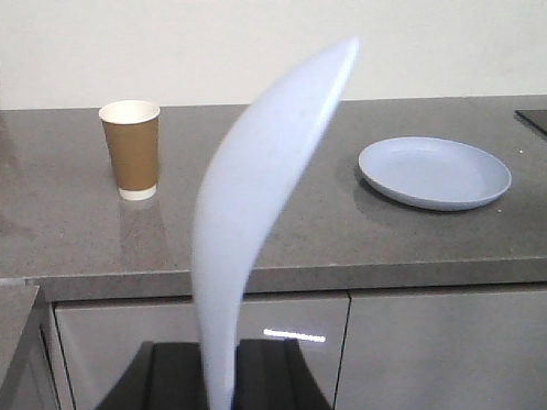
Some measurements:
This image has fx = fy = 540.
<question>I'd like to know the width of the brown paper cup at <127, 151>.
(1) 1.6 centimetres (2) 6.9 centimetres (3) 14.3 centimetres (4) 3.3 centimetres</question>
<answer>(2)</answer>
<question>how long is the brown paper cup at <127, 151>
(1) 7.5 centimetres (2) 14.8 centimetres (3) 29.4 centimetres</question>
<answer>(2)</answer>
<question>Determine the distance from the plate at <427, 173> to the spoon at <261, 158>.
(1) 84.8 centimetres (2) 39.0 centimetres</question>
<answer>(1)</answer>
<question>Which one is closer to the lens, the plate at <427, 173> or the spoon at <261, 158>, in this image?
(1) the plate (2) the spoon</question>
<answer>(2)</answer>
